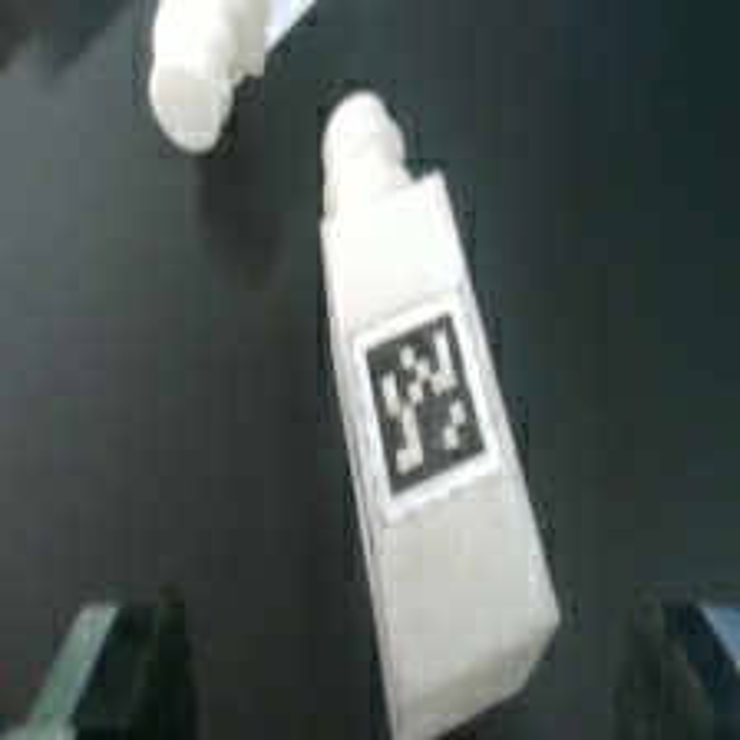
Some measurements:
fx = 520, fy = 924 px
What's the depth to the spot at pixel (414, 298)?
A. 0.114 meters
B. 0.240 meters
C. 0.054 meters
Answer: A
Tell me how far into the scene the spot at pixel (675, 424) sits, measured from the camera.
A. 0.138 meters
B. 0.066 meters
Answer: A
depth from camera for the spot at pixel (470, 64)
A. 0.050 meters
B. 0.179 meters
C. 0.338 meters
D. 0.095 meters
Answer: B
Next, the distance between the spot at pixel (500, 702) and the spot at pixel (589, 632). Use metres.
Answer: 0.024 meters.
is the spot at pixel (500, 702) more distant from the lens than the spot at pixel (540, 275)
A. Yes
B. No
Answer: B
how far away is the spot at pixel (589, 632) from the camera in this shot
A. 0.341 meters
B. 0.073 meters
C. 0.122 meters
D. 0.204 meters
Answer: C
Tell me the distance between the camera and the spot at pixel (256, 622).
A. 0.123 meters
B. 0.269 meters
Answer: A
